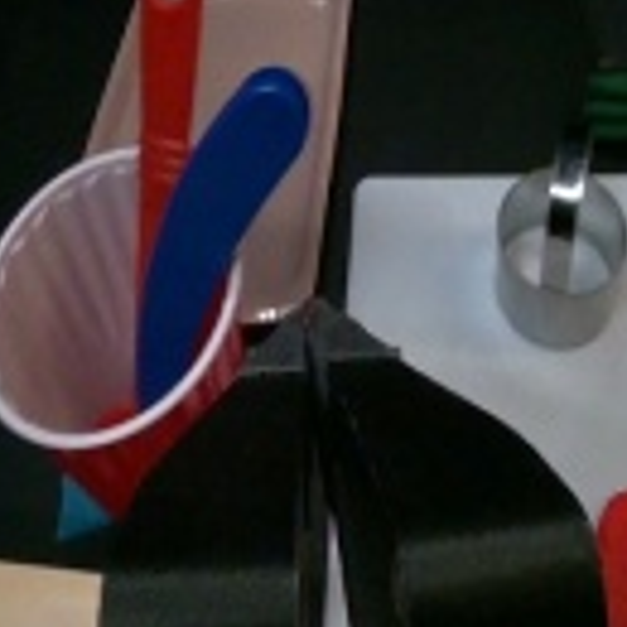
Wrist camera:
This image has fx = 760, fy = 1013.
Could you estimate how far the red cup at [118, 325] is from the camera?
Depth: 32.7 centimetres.
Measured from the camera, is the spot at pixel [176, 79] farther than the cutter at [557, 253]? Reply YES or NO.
NO.
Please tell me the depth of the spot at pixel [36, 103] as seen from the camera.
It's roughly 47.6 centimetres from the lens.
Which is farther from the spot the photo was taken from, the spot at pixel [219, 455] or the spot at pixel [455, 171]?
The more distant is the spot at pixel [455, 171].
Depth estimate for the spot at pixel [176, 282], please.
25.9 centimetres, roughly.
